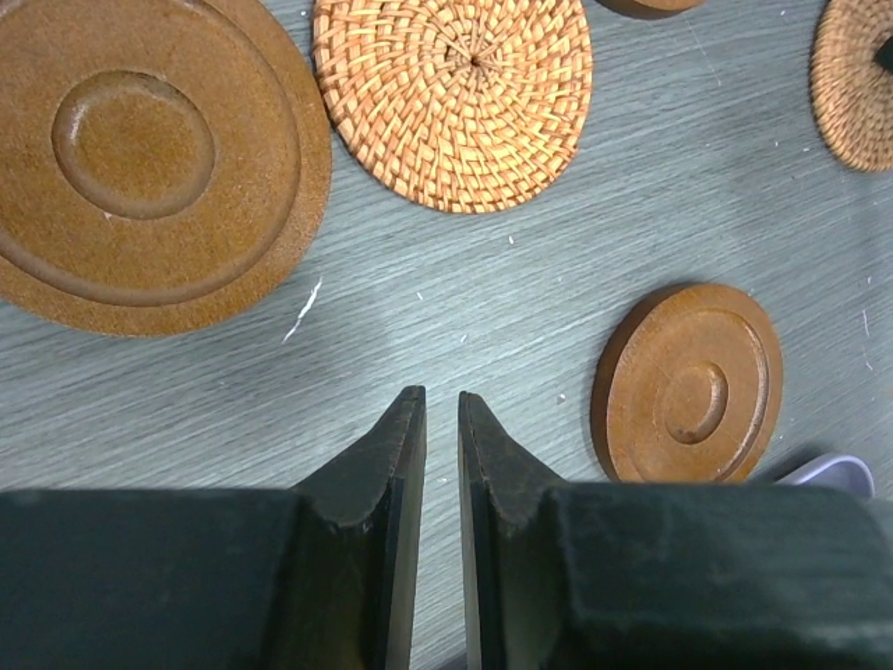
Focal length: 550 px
Between the smaller-looking wooden coaster at [687, 394] and the image centre, which has the smaller pixel x-coordinate, the centre or the object?
The centre
Suppose the photo fades out column by column, beginning on the left. Is the large brown coaster at [165, 161] gone before the middle of the picture?
Yes
To move the smaller-looking wooden coaster at [687, 394] away from the middle of the image, do I slide it right or left?
Right
